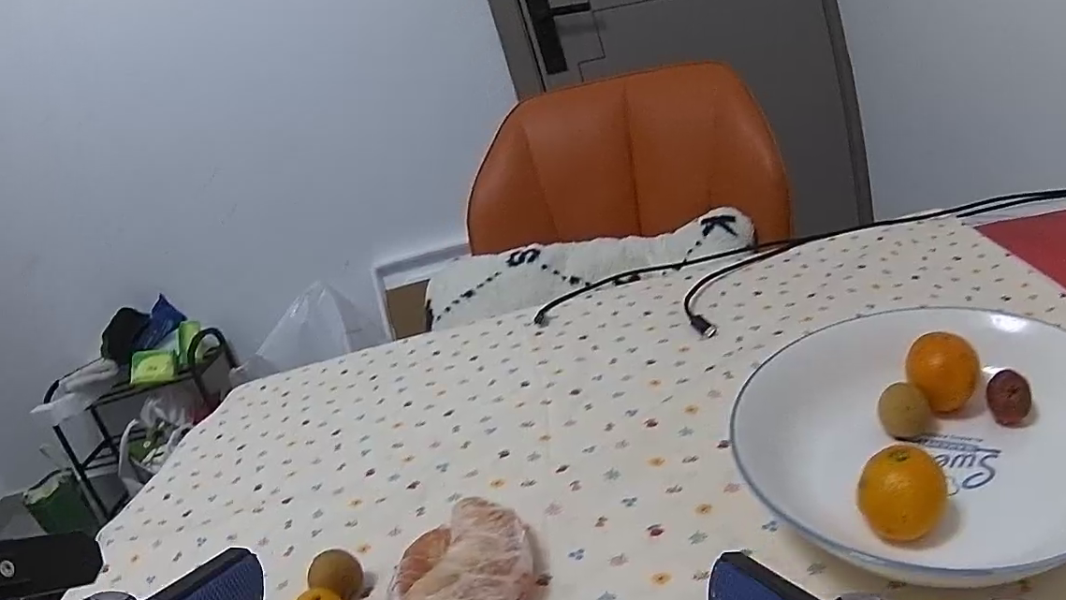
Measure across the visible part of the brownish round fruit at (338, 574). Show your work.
Physical size ≈ 2.9 cm
Edges: (311, 561), (364, 586)
Size in pixels = √((364 - 311)² + (586 - 561)²) = 59 px
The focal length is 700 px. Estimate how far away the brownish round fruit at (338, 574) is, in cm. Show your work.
Depth = focal length × physical size / size in pixels = 700 × 2.9 / 59 = 34.4 cm
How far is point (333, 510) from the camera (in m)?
0.409
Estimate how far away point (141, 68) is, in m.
1.653
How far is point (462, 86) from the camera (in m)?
1.653
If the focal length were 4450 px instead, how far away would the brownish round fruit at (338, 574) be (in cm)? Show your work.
Depth = focal length × physical size / size in pixels = 4450 × 2.9 / 59 = 218.7 cm
